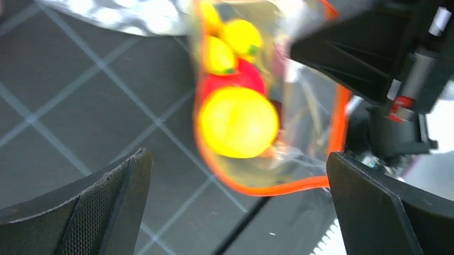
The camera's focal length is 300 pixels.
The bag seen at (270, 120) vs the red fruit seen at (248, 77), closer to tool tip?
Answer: bag
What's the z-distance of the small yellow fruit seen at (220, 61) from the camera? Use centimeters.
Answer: 28.4
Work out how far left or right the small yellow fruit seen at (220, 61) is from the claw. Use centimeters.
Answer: left: 2.0
